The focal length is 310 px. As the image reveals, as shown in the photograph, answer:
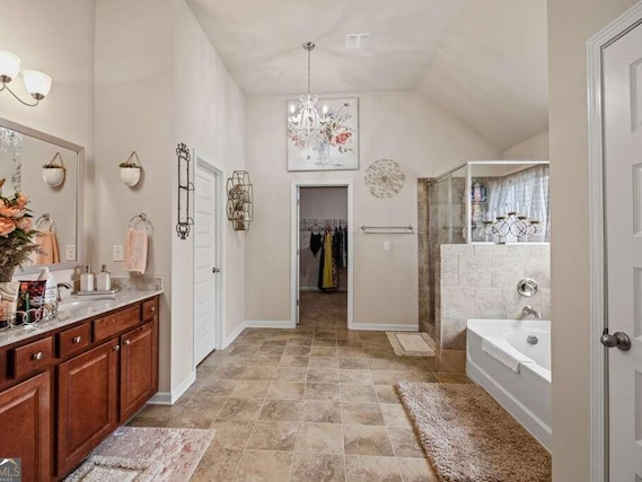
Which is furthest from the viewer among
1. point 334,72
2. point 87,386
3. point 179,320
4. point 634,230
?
point 334,72

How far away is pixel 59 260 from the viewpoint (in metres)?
2.05

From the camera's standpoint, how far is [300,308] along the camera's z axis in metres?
5.75

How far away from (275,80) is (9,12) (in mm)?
2679

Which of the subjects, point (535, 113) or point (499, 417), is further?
point (535, 113)

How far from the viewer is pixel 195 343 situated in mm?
2949

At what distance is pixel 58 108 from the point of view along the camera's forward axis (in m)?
2.07

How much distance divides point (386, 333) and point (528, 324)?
5.69 ft

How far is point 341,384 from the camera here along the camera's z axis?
9.02ft

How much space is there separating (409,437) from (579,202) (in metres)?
1.69

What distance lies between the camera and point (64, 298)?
200cm

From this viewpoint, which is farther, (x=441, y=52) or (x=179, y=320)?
(x=441, y=52)

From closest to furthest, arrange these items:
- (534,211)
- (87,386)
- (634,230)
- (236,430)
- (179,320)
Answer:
(634,230)
(87,386)
(236,430)
(179,320)
(534,211)

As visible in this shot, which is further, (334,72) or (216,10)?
(334,72)

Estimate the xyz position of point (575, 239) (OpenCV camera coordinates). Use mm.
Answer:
(1088, -5, 1352)

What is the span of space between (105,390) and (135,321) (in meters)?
0.44

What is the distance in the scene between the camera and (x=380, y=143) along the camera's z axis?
4.40m

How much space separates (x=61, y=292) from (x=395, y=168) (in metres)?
3.94

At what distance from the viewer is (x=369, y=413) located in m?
2.30

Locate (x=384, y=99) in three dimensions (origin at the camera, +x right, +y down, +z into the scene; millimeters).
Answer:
(889, -2006, 4391)

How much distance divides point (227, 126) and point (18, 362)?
3.08 meters

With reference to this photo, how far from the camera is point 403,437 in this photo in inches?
79.9

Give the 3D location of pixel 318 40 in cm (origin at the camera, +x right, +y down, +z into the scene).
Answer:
(-3, -207, 316)
